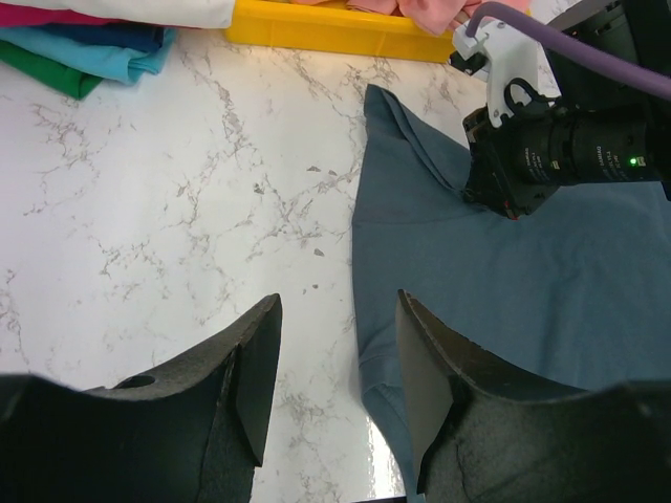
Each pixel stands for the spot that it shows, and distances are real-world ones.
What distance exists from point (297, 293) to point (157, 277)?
12.3 centimetres

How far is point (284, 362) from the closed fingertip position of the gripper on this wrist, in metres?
0.23

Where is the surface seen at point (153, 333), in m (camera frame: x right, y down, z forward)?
(-0.158, 0.068, 0.343)

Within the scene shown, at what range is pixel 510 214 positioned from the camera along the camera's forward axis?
36.3 centimetres

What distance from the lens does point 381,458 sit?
0.35 metres

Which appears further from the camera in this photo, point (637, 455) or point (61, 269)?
point (61, 269)

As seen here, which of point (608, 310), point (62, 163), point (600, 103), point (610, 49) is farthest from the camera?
point (608, 310)

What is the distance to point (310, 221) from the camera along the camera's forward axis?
0.41m

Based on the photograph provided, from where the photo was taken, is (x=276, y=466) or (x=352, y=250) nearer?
(x=276, y=466)

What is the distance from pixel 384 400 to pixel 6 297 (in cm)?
32.5

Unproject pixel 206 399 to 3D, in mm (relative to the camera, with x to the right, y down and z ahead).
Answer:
(-23, 25, 69)

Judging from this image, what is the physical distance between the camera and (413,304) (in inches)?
5.09

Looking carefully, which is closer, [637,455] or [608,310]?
[637,455]

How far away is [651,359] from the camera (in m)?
0.44

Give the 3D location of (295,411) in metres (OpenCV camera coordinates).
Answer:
(-0.039, 0.134, 0.348)

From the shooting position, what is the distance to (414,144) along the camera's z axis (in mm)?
454

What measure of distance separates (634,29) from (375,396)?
315mm

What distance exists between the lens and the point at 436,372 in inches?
3.37

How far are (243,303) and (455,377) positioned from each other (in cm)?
31.1

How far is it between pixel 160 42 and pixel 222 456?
441 millimetres

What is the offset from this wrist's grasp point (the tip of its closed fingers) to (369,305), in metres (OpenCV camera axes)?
(0.028, 0.031, 0.241)

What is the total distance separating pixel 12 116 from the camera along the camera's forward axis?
1.232ft

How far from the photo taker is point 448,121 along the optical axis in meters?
0.49

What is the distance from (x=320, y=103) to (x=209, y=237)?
19.7 centimetres

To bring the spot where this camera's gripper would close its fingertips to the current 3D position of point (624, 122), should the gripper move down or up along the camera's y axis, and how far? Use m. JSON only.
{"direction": "up", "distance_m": 0.100}

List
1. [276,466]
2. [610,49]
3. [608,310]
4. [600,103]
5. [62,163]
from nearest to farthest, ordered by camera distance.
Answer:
[610,49] → [600,103] → [276,466] → [62,163] → [608,310]

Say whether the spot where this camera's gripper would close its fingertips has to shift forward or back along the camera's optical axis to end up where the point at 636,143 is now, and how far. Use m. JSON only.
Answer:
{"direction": "forward", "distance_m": 0.097}
